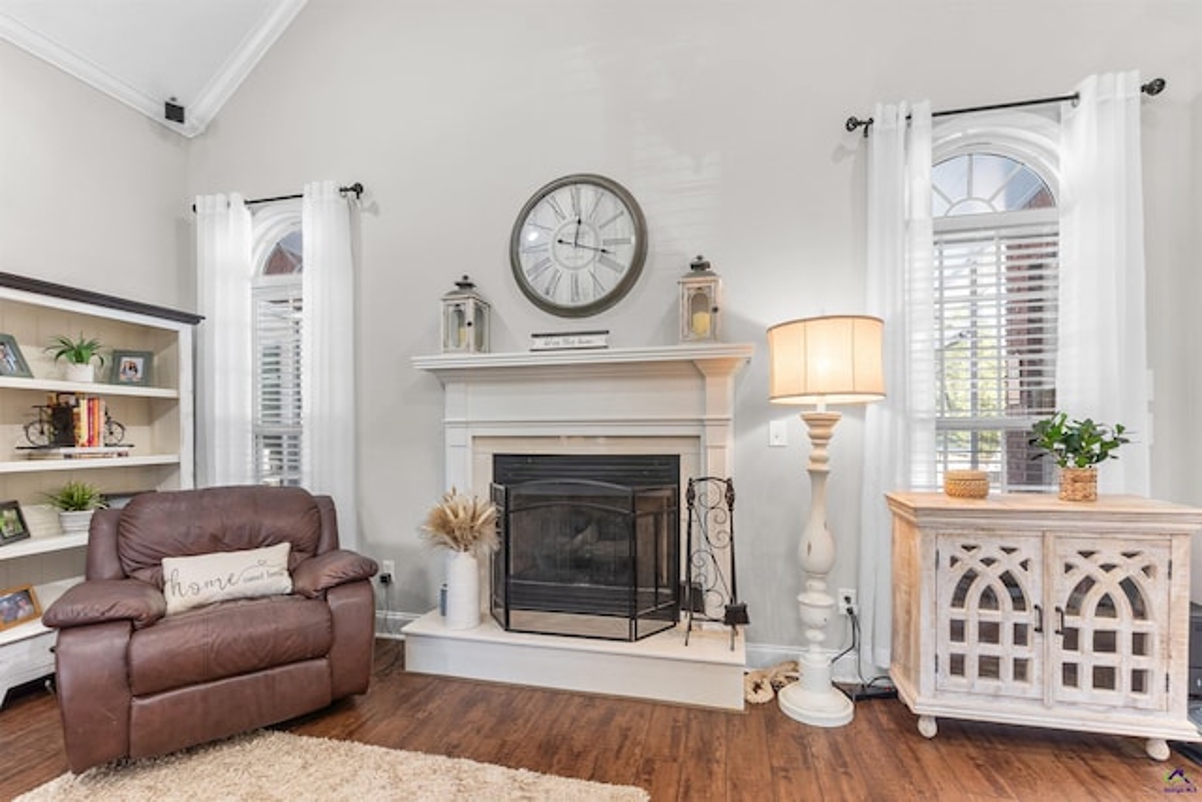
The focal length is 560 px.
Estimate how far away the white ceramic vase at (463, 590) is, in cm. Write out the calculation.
Edges: (463, 551), (462, 630)
Real span ≈ 38.3 cm
Span in pixels = √((463 - 462)² + (630 - 551)²) = 79 px
Distance = focal length · real span / span in pixels = 560 · 38.3 / 79 = 271.5 cm
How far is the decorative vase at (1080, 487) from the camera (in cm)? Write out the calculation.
Edges: (1058, 484), (1097, 484)
Real span ≈ 14.7 cm
Span in pixels = 1097 - 1058 = 39 px
Distance = focal length · real span / span in pixels = 560 · 14.7 / 39 = 211.1 cm
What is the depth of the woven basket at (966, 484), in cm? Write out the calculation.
Edges: (943, 484), (989, 484)
Real span ≈ 18.7 cm
Span in pixels = 989 - 943 = 46 px
Distance = focal length · real span / span in pixels = 560 · 18.7 / 46 = 227.7 cm
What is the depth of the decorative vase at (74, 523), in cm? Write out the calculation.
Edges: (58, 515), (95, 512)
Real span ≈ 18.8 cm
Span in pixels = √((95 - 58)² + (515 - 512)²) = 37 px
Distance = focal length · real span / span in pixels = 560 · 18.8 / 37 = 284.5 cm
